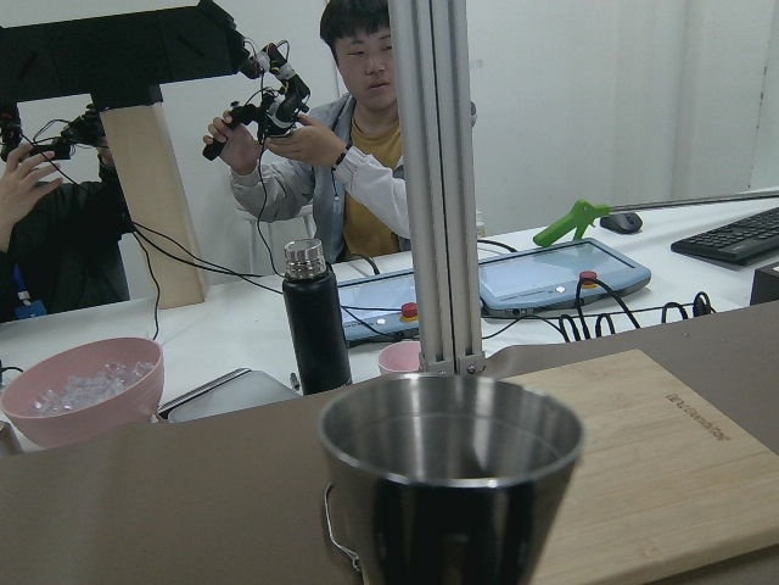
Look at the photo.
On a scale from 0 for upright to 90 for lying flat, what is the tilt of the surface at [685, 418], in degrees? 89
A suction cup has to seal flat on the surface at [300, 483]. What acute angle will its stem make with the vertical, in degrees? 0
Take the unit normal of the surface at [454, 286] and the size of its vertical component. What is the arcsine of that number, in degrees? 1
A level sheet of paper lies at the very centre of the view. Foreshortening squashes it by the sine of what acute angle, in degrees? 24
